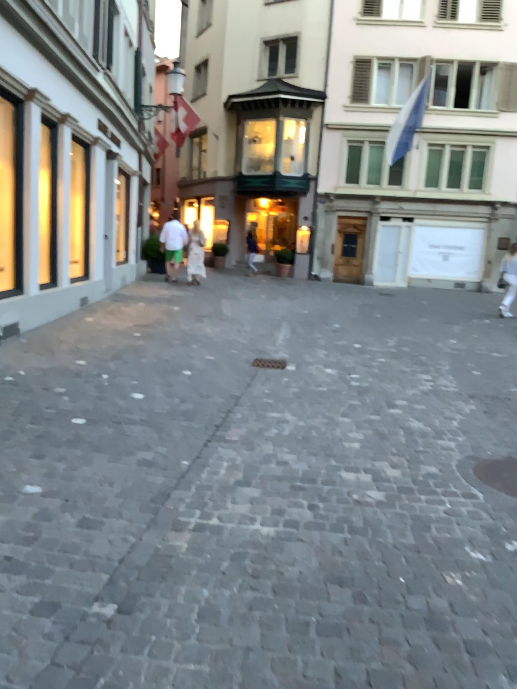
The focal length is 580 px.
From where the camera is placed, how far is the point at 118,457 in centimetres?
333

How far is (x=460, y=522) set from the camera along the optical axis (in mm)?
2750

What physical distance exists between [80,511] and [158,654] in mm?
1023

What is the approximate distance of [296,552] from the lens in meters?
2.41

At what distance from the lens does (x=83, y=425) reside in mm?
3830

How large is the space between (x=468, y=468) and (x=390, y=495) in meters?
0.70

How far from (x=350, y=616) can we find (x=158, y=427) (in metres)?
2.19

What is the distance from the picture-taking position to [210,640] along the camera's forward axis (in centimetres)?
185

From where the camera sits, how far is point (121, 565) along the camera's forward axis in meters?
2.27

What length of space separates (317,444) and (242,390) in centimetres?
127

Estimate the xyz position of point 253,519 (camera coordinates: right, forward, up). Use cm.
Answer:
(-2, 269, -85)

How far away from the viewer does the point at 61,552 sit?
7.61ft

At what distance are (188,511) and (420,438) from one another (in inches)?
72.0

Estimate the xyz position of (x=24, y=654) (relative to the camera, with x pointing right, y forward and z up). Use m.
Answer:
(-0.71, 1.75, -0.96)

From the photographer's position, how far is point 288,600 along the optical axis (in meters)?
2.07

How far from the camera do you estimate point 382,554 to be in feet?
7.95

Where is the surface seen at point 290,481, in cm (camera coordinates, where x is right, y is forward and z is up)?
(18, 313, -78)
